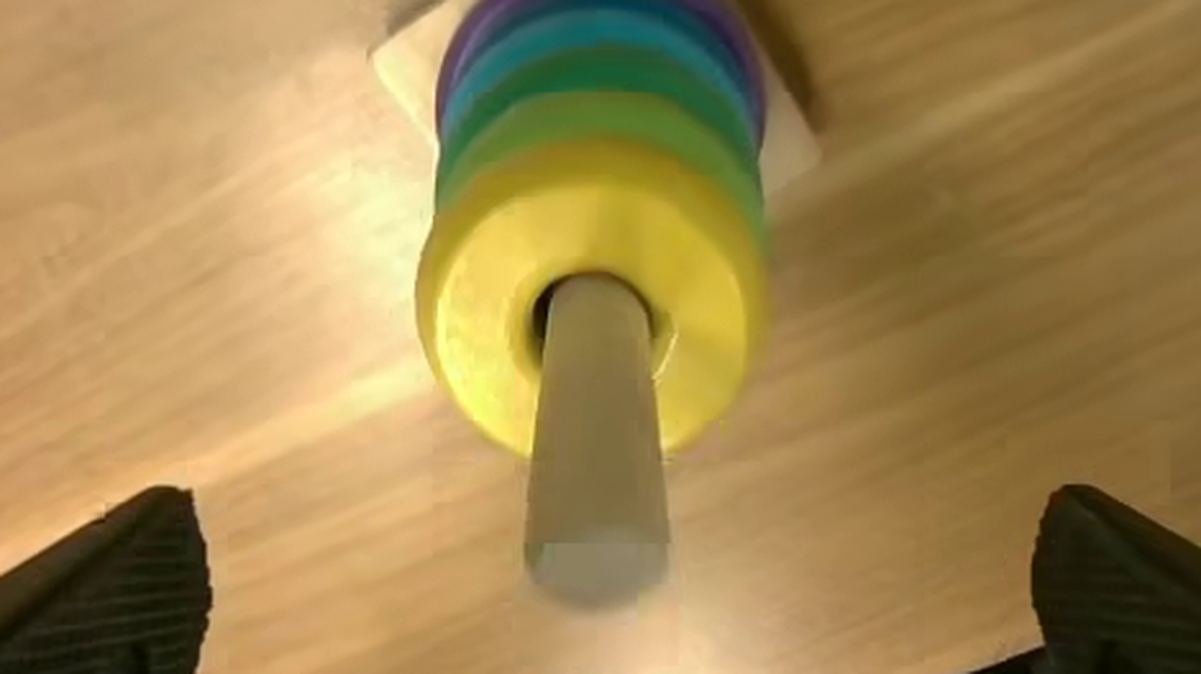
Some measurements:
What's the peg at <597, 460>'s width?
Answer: 13 mm.
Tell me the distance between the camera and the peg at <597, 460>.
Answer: 100 mm.
